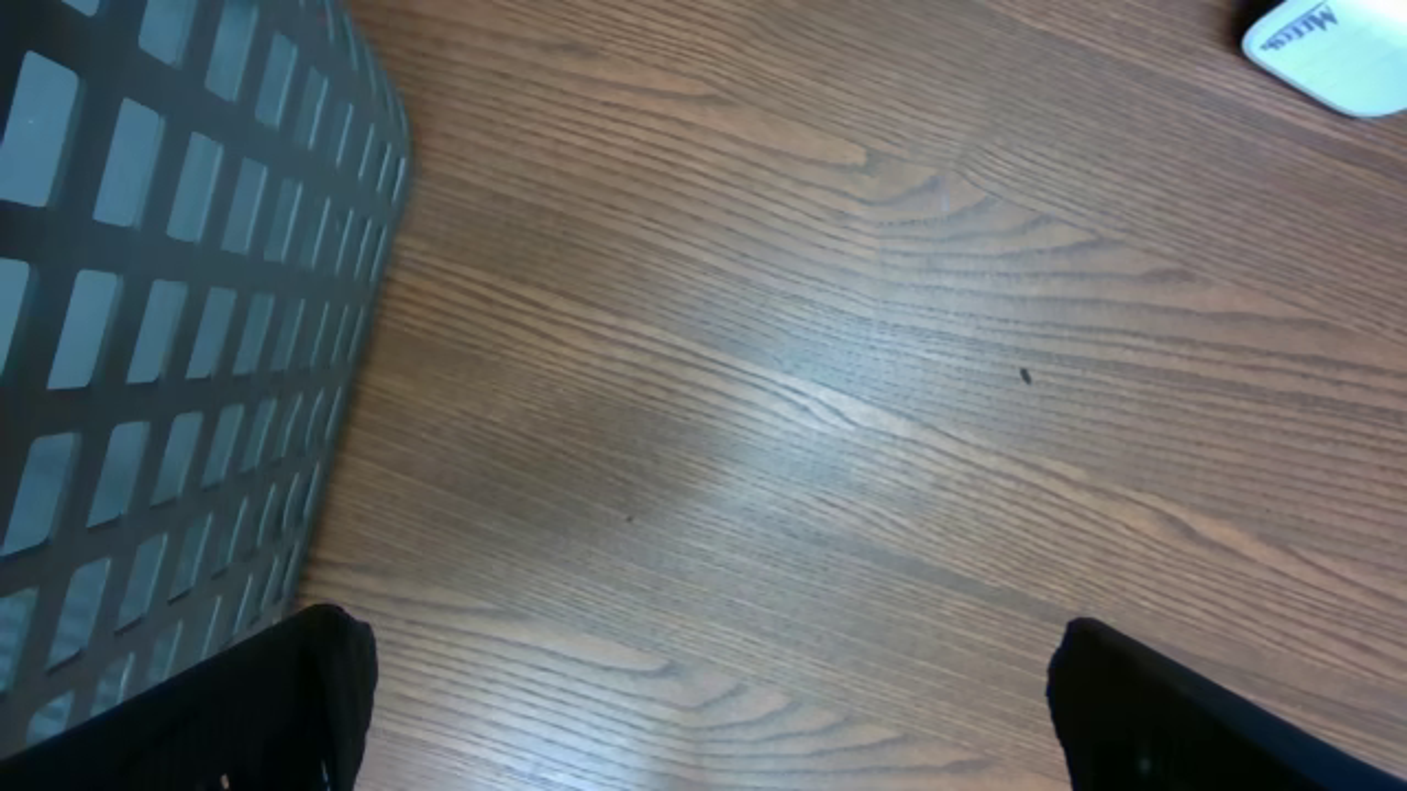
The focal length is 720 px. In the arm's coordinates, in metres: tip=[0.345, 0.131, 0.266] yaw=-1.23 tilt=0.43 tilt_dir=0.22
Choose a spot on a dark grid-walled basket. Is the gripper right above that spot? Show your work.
Dark grid-walled basket: at (207, 143)
Going straight down, the gripper lands at: (673, 446)
Gap right in the image ≈ -0.122 m
Gap up in the image ≈ 0.094 m
Image right, in the arm's axes = (cos(yaw), sin(yaw)) = (cos(-1.23), sin(-1.23)) = (0.334, -0.942)
Image up, in the arm's axes = (-sin(yaw), cos(yaw)) = (0.942, 0.334)
Move = gap right × image right + gap up × image up = -0.122 × (0.334, -0.942) + 0.094 × (0.942, 0.334) = (0.048, 0.146) m
New position = tip + move = (0.345, 0.131) + (0.048, 0.146) = (0.393, 0.277) m
Distance to move = √(0.048² + 0.146²) = 0.154 m
Lined up (within 0.02 m)? 0.154 ≥ 0.02, so no
